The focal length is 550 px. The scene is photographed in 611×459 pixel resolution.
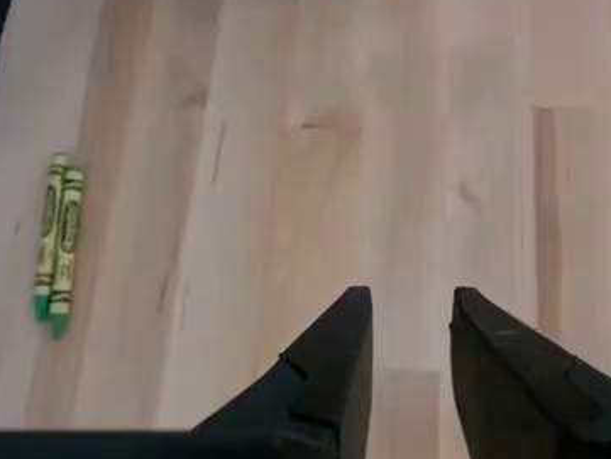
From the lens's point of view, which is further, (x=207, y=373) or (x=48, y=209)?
(x=48, y=209)

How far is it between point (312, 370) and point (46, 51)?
341 millimetres

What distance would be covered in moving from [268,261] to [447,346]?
0.097m

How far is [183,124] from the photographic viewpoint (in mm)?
313

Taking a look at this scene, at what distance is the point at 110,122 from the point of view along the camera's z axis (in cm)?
32.4

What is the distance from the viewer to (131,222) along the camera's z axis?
304mm

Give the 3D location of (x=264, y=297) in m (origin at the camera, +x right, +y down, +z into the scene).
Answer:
(-0.019, 0.033, 0.276)

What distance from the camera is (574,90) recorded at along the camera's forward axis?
0.269m

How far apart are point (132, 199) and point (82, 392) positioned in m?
0.101

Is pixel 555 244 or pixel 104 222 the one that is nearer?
pixel 555 244

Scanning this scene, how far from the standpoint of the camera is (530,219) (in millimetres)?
256

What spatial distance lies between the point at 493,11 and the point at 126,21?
216 millimetres

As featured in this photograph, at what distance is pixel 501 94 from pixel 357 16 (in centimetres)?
9.3

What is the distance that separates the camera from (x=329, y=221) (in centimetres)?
28.0

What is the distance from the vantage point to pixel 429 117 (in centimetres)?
28.3

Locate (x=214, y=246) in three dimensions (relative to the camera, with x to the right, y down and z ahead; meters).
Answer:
(-0.046, 0.009, 0.290)

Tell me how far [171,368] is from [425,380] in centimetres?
12.3

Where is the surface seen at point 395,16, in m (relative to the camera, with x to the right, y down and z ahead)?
(0.051, -0.120, 0.304)

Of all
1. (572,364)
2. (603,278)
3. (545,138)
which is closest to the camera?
(572,364)

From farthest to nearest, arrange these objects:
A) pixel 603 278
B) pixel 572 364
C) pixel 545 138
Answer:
pixel 545 138
pixel 603 278
pixel 572 364

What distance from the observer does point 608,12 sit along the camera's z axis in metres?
0.276

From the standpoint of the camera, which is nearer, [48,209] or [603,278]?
[603,278]

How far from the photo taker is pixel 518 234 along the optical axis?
25.6cm
